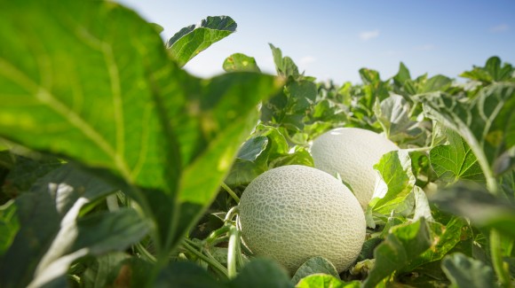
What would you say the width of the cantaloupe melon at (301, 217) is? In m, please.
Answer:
0.142 meters
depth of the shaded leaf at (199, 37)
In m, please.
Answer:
0.618 meters
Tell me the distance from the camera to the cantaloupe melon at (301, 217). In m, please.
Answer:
0.592 meters
